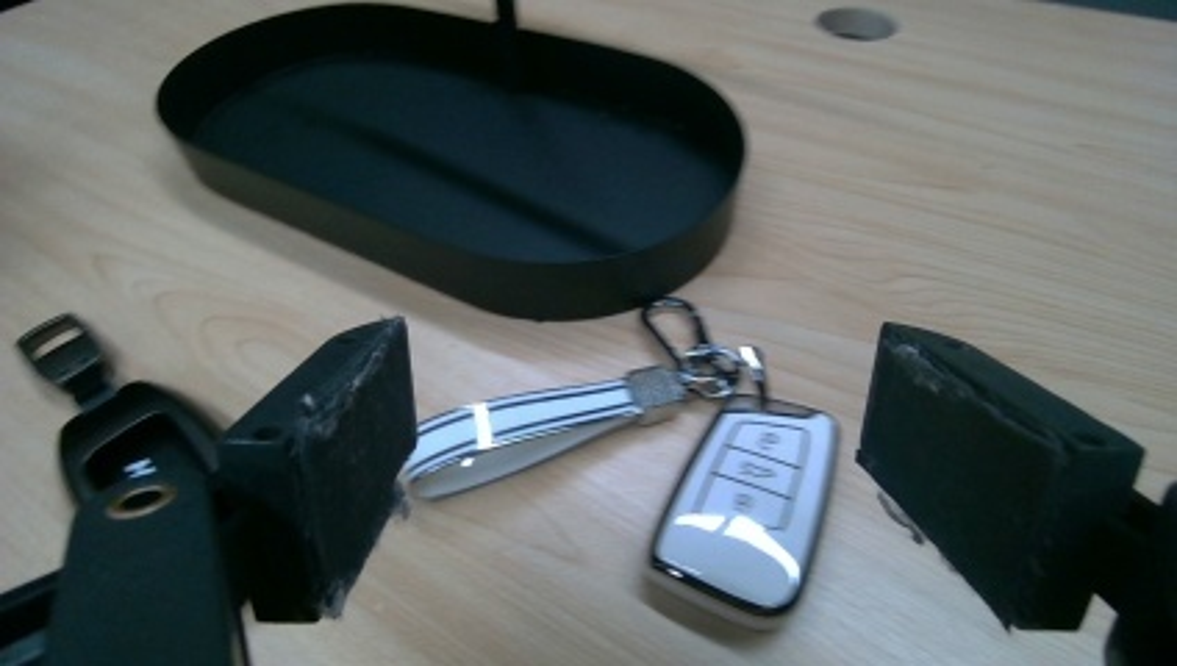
Input: Looking at this photo, what's the depth of the silver-white key fob at column 742, row 520? Roughly is fine.
Output: approximately 16 cm
Input: Quick one: is the silver-white key fob at column 742, row 520 under 2 cm wide? (Y/N)
Output: N
